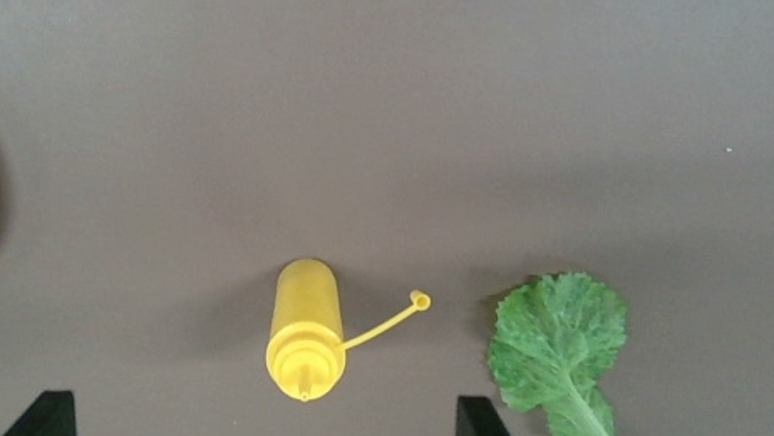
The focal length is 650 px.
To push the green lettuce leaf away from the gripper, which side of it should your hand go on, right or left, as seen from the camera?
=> left
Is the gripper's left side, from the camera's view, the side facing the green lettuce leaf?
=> no
